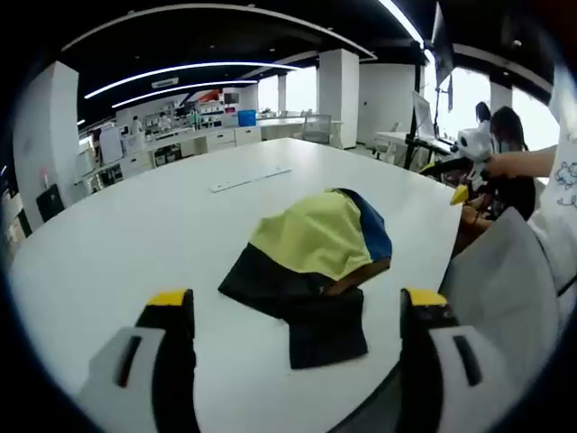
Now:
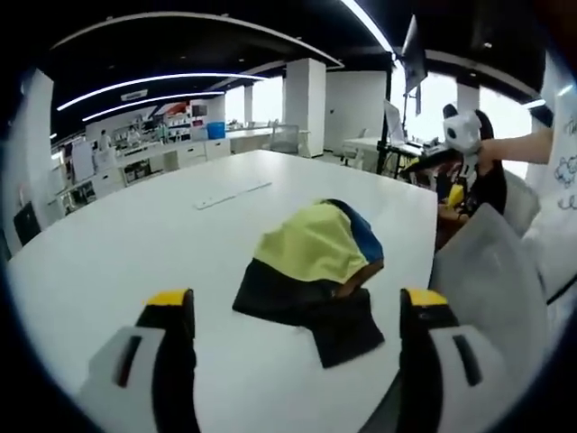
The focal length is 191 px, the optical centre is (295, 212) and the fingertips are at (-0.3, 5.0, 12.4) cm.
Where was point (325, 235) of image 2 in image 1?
[327, 226]
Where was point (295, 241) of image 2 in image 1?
[294, 229]
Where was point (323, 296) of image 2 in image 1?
[310, 291]
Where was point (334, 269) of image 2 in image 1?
[330, 263]
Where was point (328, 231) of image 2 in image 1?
[331, 221]
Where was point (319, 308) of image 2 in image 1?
[306, 304]
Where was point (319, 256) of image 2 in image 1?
[317, 247]
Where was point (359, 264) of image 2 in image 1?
[360, 261]
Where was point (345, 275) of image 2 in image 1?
[342, 271]
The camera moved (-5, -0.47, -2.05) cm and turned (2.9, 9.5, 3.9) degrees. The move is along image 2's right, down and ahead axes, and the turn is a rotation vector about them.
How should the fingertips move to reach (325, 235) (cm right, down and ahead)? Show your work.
In image 1: (327, 226)
Lens distortion: small
Without the rotation = (327, 226) rotated by (-2.9, -9.5, -3.9) degrees = (296, 234)
Disparity in x = 296 - 325 = -29 px
Pixels from centre = 296 - 295 = 1 px
Depth = (focal length · move right - pixels from centre · move ahead) / disparity = (191 · (-5) - 1 · (-2.05)) / (-29) = (-955 - (-2.05)) / (-29) = -952.95 / (-29) = 32.9 cm
Right of the camera ≈ 5.1 cm
Down from the camera ≈ 4.1 cm
From the fingertips = (right, down, depth) - fingertips = (5.1, 4.1, 32.9) - (-0.3, 5.0, 12.4) = (5.4, -0.9, 20.5) cm
Between the fingers? no
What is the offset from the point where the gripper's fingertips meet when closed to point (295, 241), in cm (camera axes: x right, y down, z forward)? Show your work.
In image 1: (294, 229)
Lens distortion: small
Without the rotation = (294, 229) rotated by (-2.9, -9.5, -3.9) degrees = (263, 240)
Disparity in x = 263 - 295 = -32 px
Pixels from centre = 263 - 295 = -32 px
Depth = (focal length · move right - pixels from centre · move ahead) / disparity = (191 · (-5) - (-32) · (-2.05)) / (-32) = (-955 - 65.6) / (-32) = -1020.6 / (-32) = 31.9 cm
Right of the camera = (x - centre x) · depth / focal length = (295 - 295) · 31.9 / 191 = 0.0 cm
Down from the camera = (y - centre y) · depth / focal length = (241 - 212) · 31.9 / 191 = 4.8 cm
From the fingertips = (right, down, depth) - fingertips = (0.0, 4.8, 31.9) - (-0.3, 5.0, 12.4) = (0.3, -0.2, 19.5) cm
Between the fingers? no
